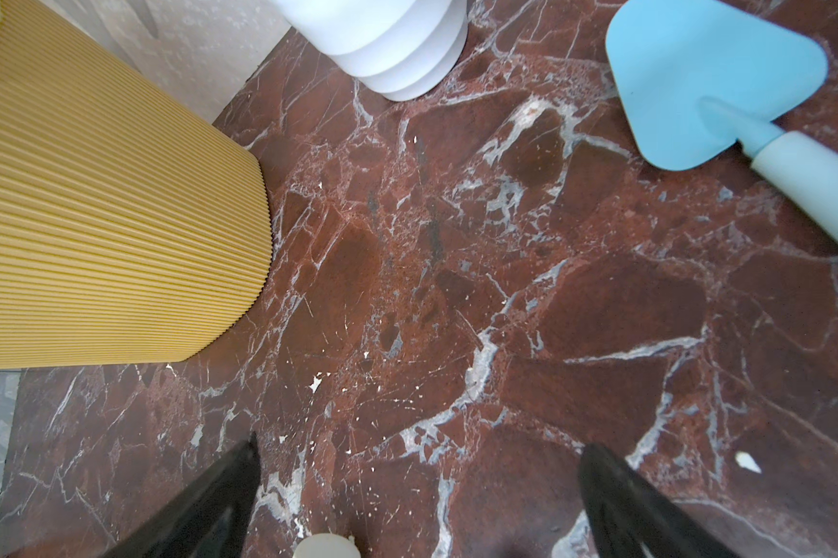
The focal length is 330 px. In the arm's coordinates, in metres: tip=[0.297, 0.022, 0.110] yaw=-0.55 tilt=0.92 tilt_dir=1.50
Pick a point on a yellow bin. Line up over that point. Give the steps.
Yellow bin: pixel (119, 240)
Going straight down, the gripper lands at: (506, 423)
Gap right in the image ≈ -0.208 m
Gap up in the image ≈ 0.105 m
Image right, in the arm's axes = (cos(yaw), sin(yaw)) = (cos(-0.55), sin(-0.55)) = (0.853, -0.523)
Image up, in the arm's axes = (-sin(yaw), cos(yaw)) = (0.523, 0.853)
Move = gap right × image right + gap up × image up = -0.208 × (0.853, -0.523) + 0.105 × (0.523, 0.853) = (-0.123, 0.198) m
New position = tip + move = (0.297, 0.022) + (-0.123, 0.198) = (0.174, 0.220) m
Length of the move = √((-0.123)² + 0.198²) = 0.233 m
Already lined up (within 0.02 m)? 0.233 ≥ 0.02, so no
